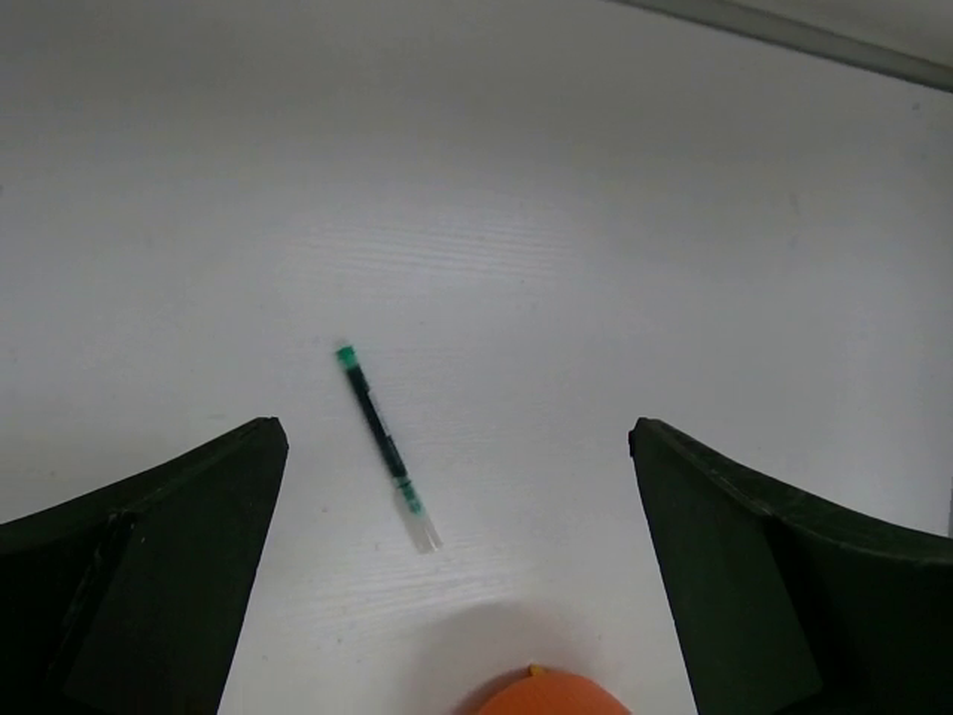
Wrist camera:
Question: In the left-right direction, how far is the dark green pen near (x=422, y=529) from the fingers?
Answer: Looks like 32 mm left.

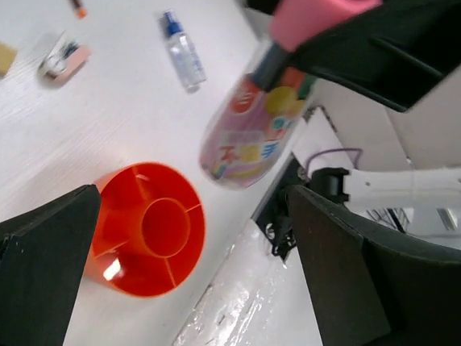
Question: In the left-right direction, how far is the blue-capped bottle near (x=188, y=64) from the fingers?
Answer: Looks like 23 mm left.

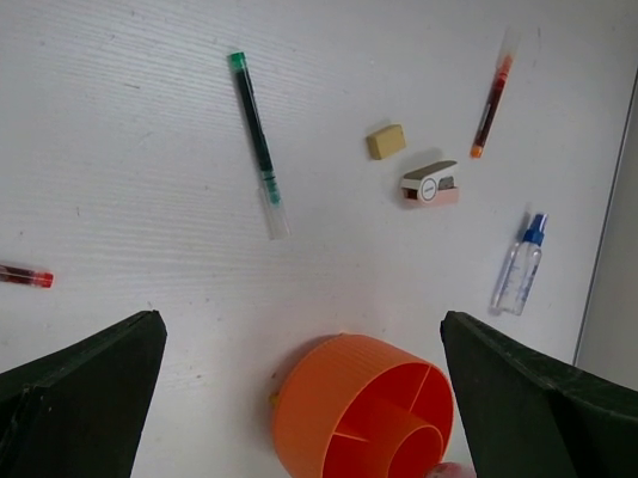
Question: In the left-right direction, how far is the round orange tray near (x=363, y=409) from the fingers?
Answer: Looks like 41 mm right.

